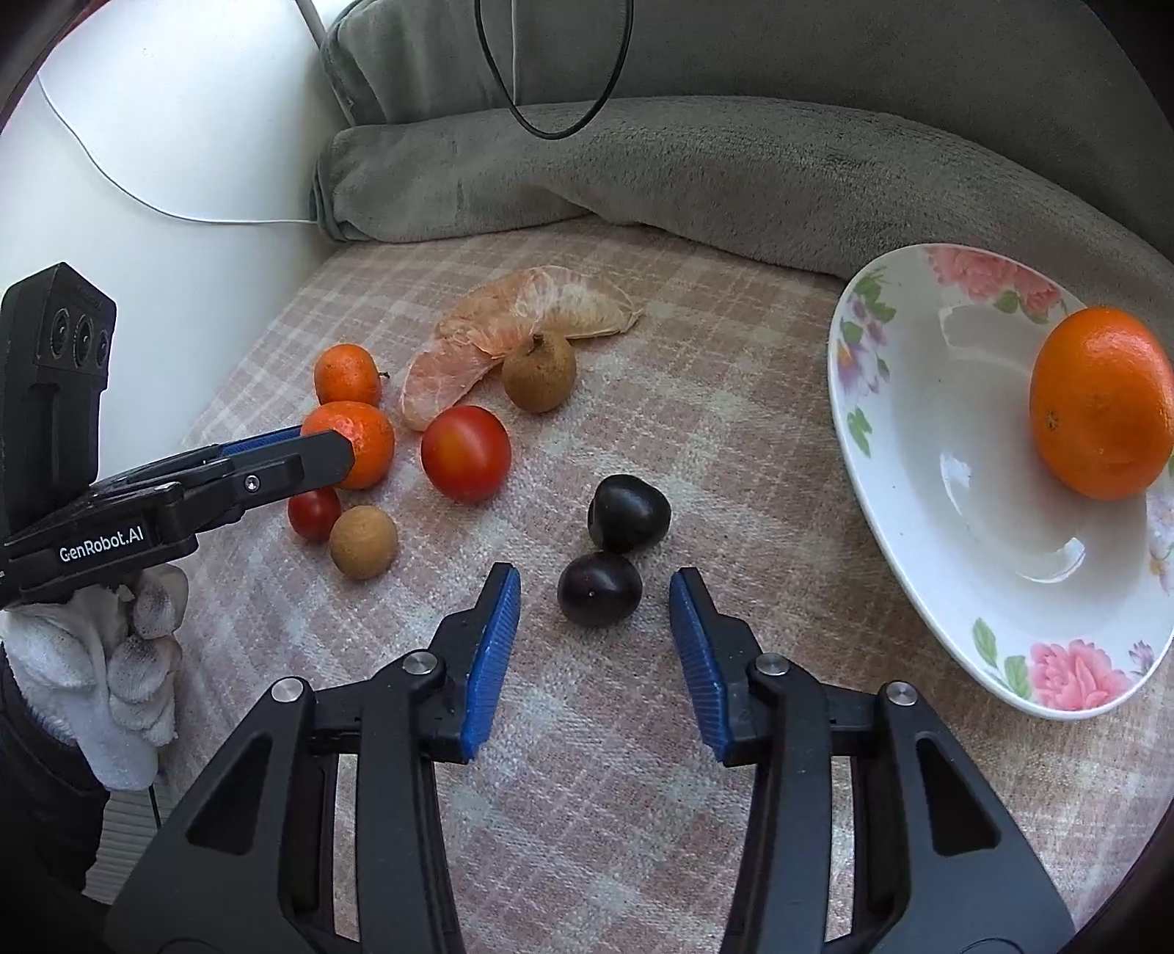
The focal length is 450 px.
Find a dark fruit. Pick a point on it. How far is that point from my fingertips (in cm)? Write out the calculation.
Where the fingertips would meet: pixel (593, 588), depth ~ 12.9 cm
Dark fruit: pixel (629, 514), depth ~ 12.0 cm
Forward = object depth - fingertip depth = 12.0 - 12.9 = -0.9 cm
Right of the fingertips ~ 1.0 cm
Down from the fingertips ~ -2.3 cm
Straight-line distance = sqrt(forward**2 + right**2 + down**2) = sqrt((-0.9)**2 + 1.0**2 + (-2.3)**2) = 2.7 cm
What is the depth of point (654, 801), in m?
0.095
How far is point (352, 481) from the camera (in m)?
0.161
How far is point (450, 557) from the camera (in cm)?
14.8
